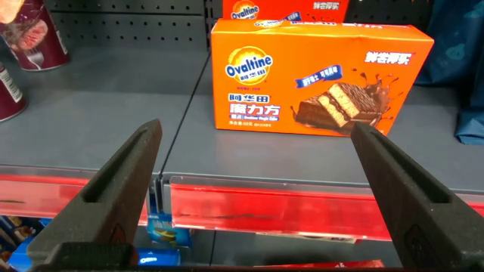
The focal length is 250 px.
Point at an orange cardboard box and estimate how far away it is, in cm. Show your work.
Pixel: (311, 78)
Opposite edges: (213, 74), (413, 82)
Apparent span = √((413 - 213)² + (82 - 74)²) = 200 px
Real span ≈ 18.9 cm
Distance = focal length · real span / apparent span = 250 · 18.9 / 200 = 23.6 cm
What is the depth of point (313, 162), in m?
0.24
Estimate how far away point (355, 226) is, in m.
0.22
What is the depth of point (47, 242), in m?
0.06
